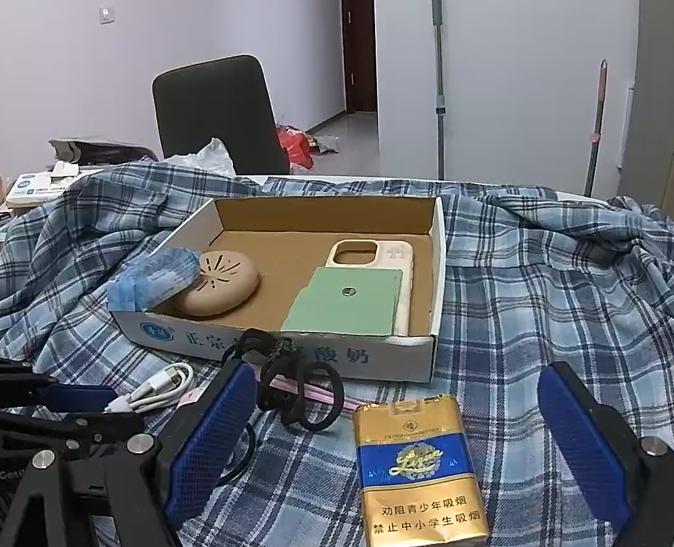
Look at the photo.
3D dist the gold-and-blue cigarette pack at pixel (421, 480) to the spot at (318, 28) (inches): 153.3
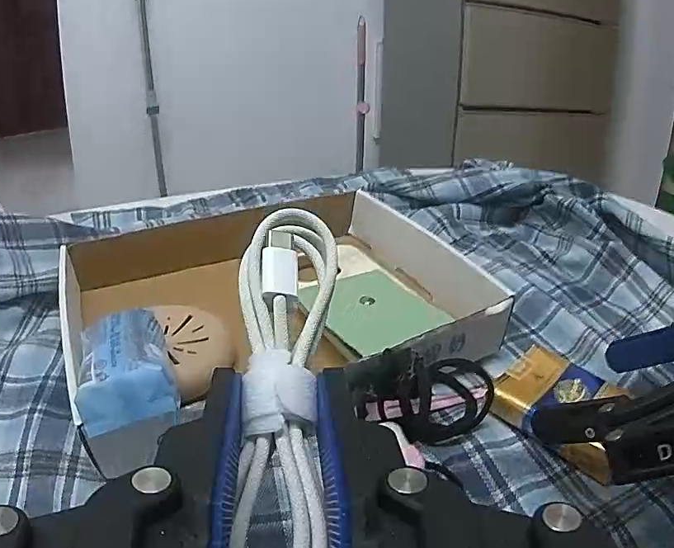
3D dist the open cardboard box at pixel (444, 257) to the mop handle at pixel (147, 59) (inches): 47.9
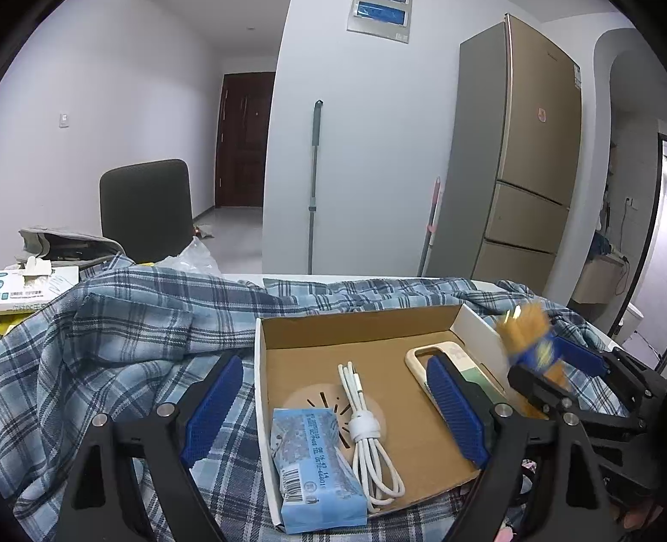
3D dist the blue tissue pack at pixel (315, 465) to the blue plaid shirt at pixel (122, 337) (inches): 7.7
